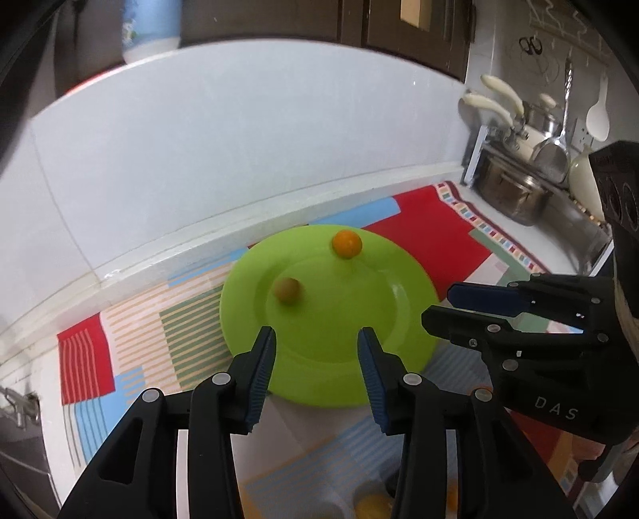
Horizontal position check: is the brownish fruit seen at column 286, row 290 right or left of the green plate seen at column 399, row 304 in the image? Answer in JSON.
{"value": "left"}
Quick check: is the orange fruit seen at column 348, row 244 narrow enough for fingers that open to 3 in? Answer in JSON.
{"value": true}
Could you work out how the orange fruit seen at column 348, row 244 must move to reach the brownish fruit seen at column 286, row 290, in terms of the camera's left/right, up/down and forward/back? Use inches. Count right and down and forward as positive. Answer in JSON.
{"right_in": -2.5, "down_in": 1.9, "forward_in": -2.0}
